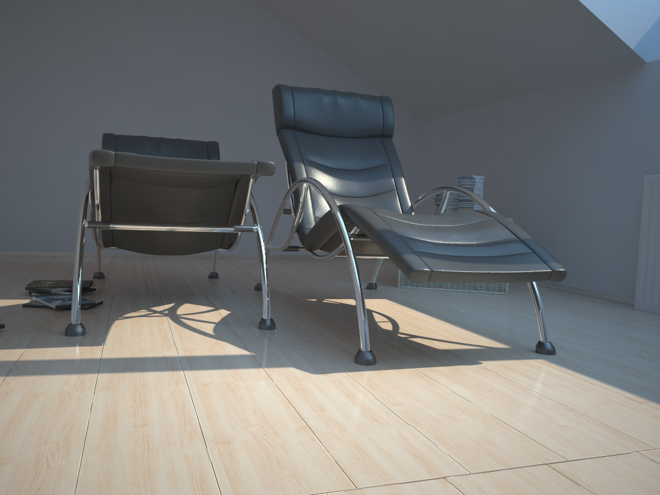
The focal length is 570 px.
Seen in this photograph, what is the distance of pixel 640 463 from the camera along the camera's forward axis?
1.25 metres

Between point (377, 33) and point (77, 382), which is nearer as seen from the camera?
point (77, 382)

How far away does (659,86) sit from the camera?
11.3 ft

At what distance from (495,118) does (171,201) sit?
334 cm

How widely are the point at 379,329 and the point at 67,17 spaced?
4273 millimetres

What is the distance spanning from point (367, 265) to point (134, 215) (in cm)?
306

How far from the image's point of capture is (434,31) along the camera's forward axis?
4.42m

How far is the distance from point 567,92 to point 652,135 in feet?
2.79

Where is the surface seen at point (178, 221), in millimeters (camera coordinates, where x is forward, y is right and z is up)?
(2754, -731, 126)

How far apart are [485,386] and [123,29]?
481 centimetres

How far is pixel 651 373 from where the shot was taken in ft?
6.53

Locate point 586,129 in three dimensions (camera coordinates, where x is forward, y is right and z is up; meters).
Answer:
(3.97, 1.79, 0.82)

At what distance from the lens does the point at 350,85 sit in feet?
19.5

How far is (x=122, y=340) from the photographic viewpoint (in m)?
2.16

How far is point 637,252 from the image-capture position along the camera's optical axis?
3560 mm

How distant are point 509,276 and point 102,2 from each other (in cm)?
472

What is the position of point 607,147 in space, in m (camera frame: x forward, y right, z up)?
(3.80, 1.84, 0.67)

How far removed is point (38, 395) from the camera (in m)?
1.52

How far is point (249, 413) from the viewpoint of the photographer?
1.45 m

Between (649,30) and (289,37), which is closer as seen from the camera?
(649,30)

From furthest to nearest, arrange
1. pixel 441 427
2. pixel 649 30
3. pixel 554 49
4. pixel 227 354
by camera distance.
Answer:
pixel 554 49
pixel 649 30
pixel 227 354
pixel 441 427

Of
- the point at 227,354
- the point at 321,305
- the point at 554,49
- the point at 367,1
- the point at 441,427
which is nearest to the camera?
the point at 441,427

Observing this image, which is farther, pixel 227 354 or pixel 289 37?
pixel 289 37
